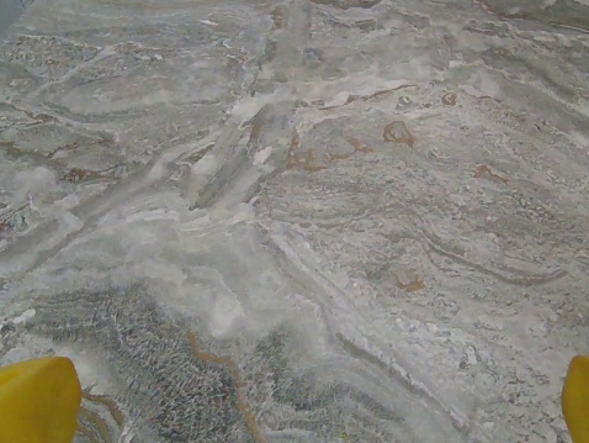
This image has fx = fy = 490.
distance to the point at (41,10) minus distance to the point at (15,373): 214 millimetres
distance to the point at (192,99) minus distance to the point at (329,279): 63 millimetres
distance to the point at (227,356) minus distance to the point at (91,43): -112 millimetres
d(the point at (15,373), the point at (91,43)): 236 millimetres
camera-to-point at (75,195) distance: 208 millimetres
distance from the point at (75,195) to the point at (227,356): 101 millimetres
